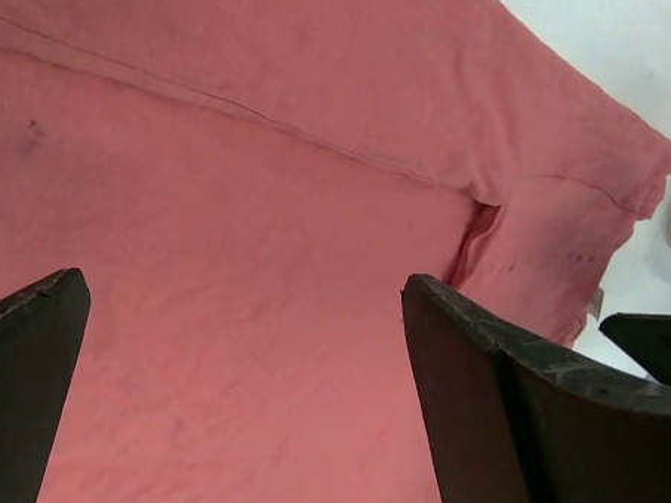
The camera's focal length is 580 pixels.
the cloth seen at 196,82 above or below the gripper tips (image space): above
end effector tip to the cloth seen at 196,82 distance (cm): 11.9
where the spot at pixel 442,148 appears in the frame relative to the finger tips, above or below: above
